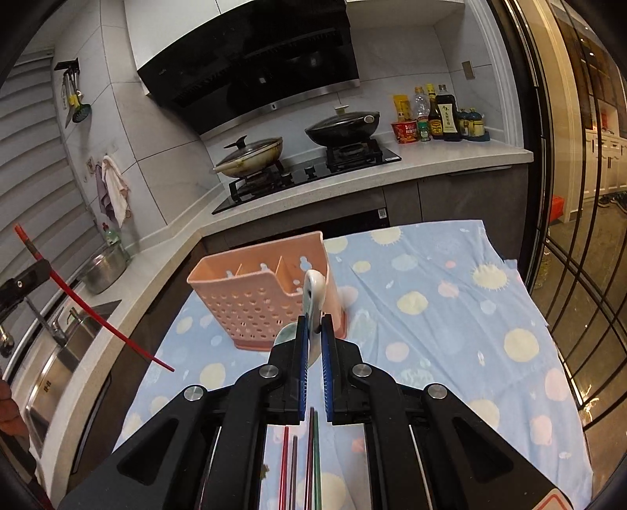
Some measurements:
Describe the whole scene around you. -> I am in a kitchen with a pale countertop running around a table draped in a light blue cloth with pale dots. A pink basket and some chopsticks are on the table, and my gripper's jaws are in front of them. Behind are a stove with cookware under a black range hood, a group of bottles on the counter, and a sink to the left.
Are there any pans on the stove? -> Yes, two lidded pans are sitting on the stove.
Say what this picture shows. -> It shows a kitchen seen from behind my black gripper, with a pink perforated basket on a table covered by a blue dotted cloth.
camera to the pink utensil caddy at pixel (255, 298) distance pls
Round it. -> 11 inches
Check whether point (424, 358) lies at a greater depth than point (328, 455). -> yes
